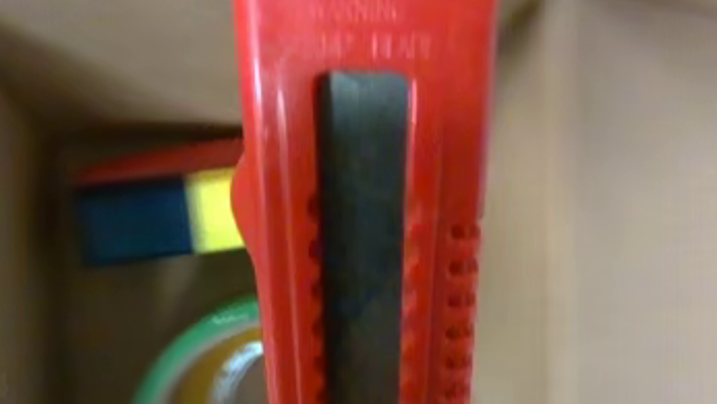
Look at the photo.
What's the depth of point 224,272 in this frame? Answer in meters. Answer: ~0.240 metres
distance from camera to point 585,390? Answer in meters. Answer: ~0.162 metres
Which is at less depth: point 351,110 or point 46,148? Answer: point 351,110
What's the distance from my viewpoint to point 649,73? Answer in meters. Answer: ~0.173 metres
